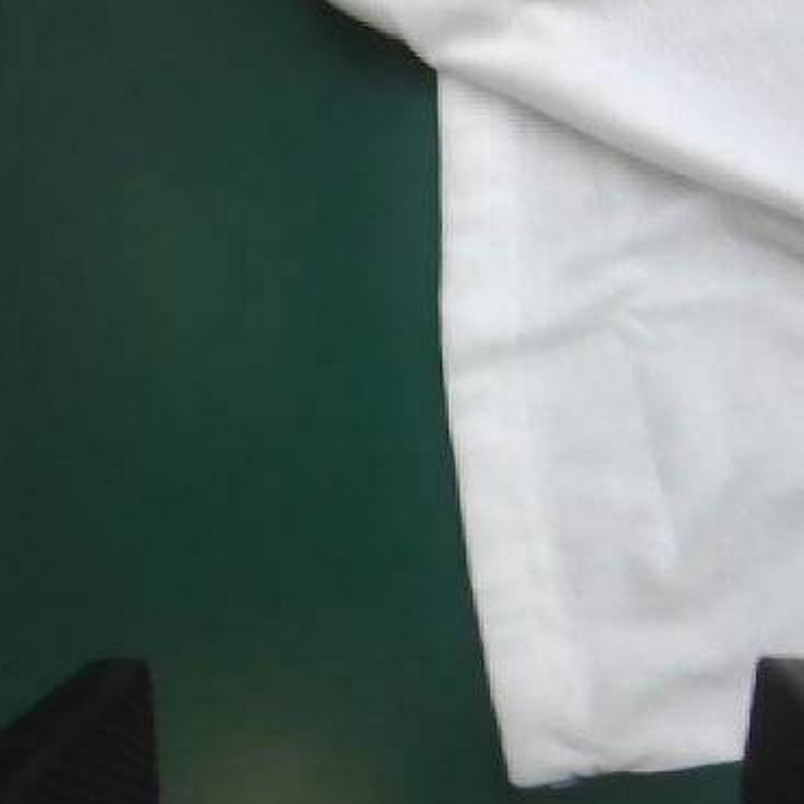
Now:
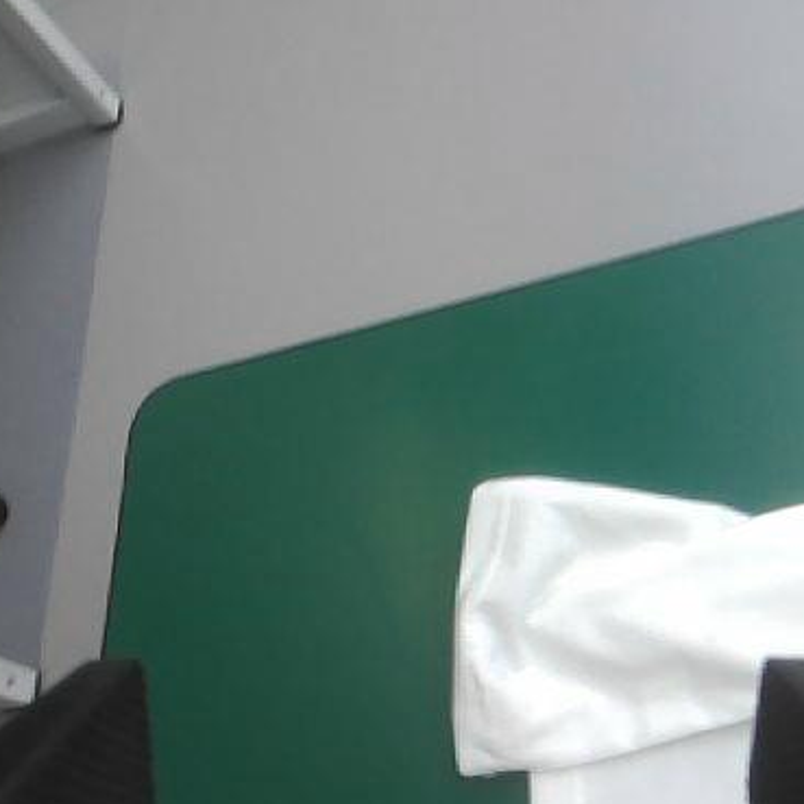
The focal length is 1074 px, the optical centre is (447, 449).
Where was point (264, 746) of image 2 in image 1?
out of view
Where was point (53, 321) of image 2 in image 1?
out of view
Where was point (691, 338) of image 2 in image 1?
out of view
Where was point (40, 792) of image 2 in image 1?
on the gripper
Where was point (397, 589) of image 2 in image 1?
out of view
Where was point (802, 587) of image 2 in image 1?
out of view
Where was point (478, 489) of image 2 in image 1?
out of view
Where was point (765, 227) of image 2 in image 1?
out of view
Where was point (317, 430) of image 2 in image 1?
out of view
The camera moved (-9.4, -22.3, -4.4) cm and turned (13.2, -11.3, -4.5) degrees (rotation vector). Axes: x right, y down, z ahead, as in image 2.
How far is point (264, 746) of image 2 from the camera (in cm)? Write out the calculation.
In image 1: out of view, so can't triangulate
Depth by eye ~ 50.0 cm
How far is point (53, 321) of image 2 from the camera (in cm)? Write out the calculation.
In image 1: out of view, so can't triangulate
Depth by eye ~ 191.3 cm
